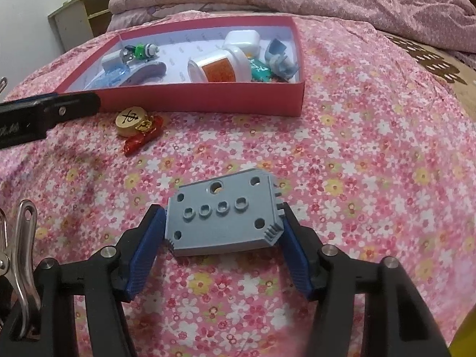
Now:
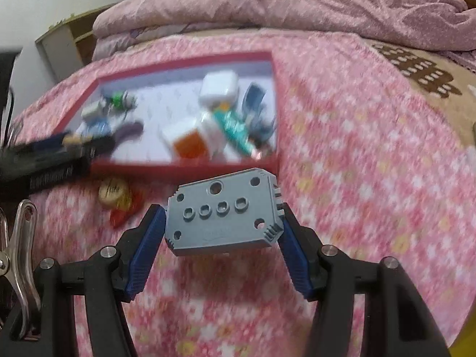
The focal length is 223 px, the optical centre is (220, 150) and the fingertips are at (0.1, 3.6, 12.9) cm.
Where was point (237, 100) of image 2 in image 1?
[259, 53]
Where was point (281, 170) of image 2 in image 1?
[303, 106]
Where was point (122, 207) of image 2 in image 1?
[141, 129]
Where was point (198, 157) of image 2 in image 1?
[226, 81]
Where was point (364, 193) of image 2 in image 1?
[382, 129]
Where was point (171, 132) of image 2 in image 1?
[200, 59]
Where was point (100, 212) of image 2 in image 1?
[113, 142]
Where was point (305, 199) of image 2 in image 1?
[327, 133]
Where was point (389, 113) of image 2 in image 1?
[399, 79]
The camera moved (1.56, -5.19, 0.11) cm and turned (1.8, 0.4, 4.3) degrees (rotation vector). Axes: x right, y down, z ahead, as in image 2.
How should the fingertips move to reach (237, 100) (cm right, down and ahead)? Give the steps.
In image 1: (259, 53)
Lens distortion: too large to triangulate
Depth ≈ 23.8 cm
Right of the camera = (x − centre x) × depth / focal length = (237 − 220) × 23.8 / 223 = 1.8 cm
Down from the camera = (y − centre y) × depth / focal length = (100 − 150) × 23.8 / 223 = -5.3 cm
Offset = (right, down, depth) − fingertips = (1.8, -5.3, 23.8) − (0.1, 3.6, 12.9) = (1.7, -8.9, 10.9) cm
Between the fingers? no
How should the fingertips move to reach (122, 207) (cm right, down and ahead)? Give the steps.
In image 1: (141, 129)
Lens distortion: too large to triangulate
Depth ≈ 16.5 cm
Right of the camera ≈ -8.0 cm
Down from the camera ≈ 4.6 cm
Offset = (right, down, depth) − fingertips = (-8.0, 4.6, 16.5) − (0.1, 3.6, 12.9) = (-8.1, 1.0, 3.6) cm
Between the fingers? no
